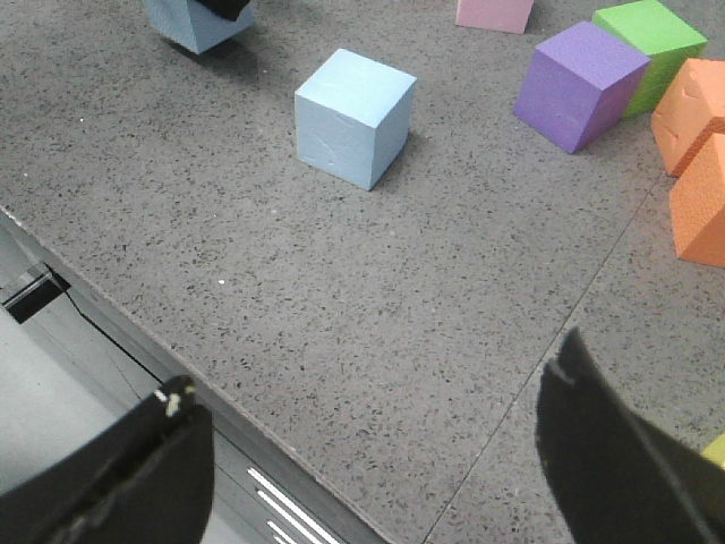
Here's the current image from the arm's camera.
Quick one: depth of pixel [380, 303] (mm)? Roughly 338 millimetres from the viewpoint.
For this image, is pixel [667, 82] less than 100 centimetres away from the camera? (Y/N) Y
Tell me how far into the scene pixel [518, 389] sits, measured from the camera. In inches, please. Somewhere near 12.3 inches.
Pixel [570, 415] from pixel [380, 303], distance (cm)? Estimated: 24.1 centimetres.
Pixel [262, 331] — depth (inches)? Approximately 12.7 inches.
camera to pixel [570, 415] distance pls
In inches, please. It's 3.9 inches away.
